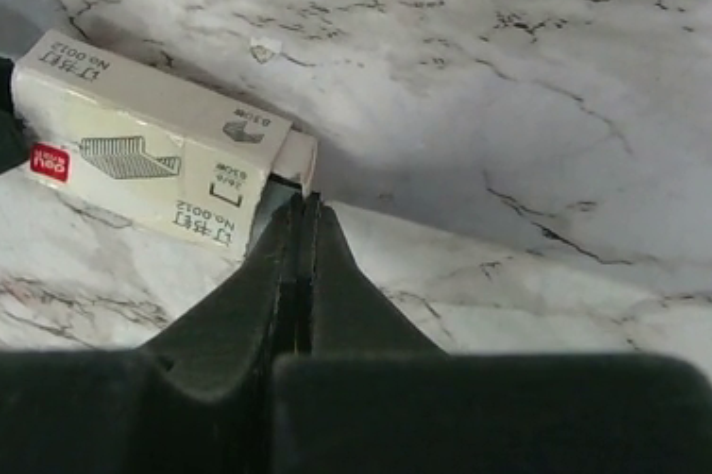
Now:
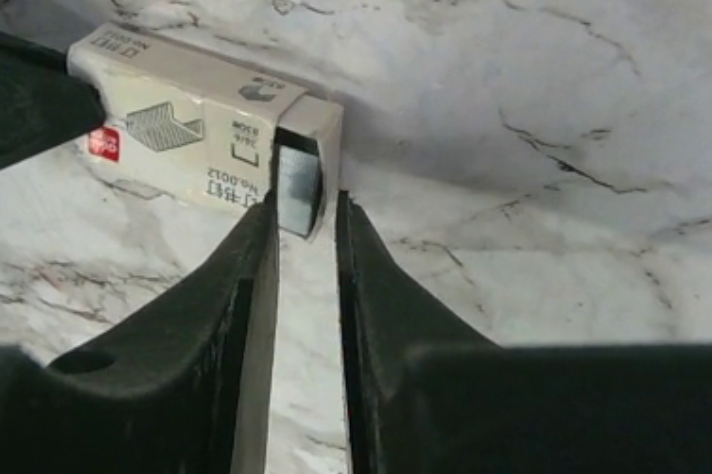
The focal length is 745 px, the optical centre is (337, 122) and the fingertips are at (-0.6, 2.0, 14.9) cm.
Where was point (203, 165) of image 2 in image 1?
[172, 197]
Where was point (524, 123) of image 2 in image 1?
[509, 189]
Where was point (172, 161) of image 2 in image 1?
[134, 189]
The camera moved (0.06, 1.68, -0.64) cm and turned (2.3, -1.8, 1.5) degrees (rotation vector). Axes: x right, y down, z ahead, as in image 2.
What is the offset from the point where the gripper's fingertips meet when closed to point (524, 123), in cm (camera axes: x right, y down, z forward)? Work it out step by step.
Match in image 1: (509, 189)
Lens distortion: small
Corrected for the turn = (509, 189) rotated by (-2.3, 1.8, -1.5) degrees = (537, 215)
Parallax in y = 215 − 123 = 92 px
Pixels from centre = 215 − 122 = 93 px
Depth = (focal length × move down − pixels from centre × move ahead) ÷ parallax = (745 × 1.68 − 93 × (-0.64)) ÷ 92 = (1251.6 − (-59.52)) ÷ 92 = 1311.12 ÷ 92 = 14.3 cm
Right of the camera = (x − centre x) × depth ÷ focal length = (524 − 337) × 14.3 ÷ 745 = 3.6 cm
Down from the camera = (y − centre y) × depth ÷ focal length = (123 − 122) × 14.3 ÷ 745 = 0.0 cm
Offset = (right, down, depth) − fingertips = (3.6, 0.0, 14.3) − (-0.6, 2.0, 14.9) = (4.2, -2.0, -0.6) cm
If I closed now, would that point be between the fingertips? maybe
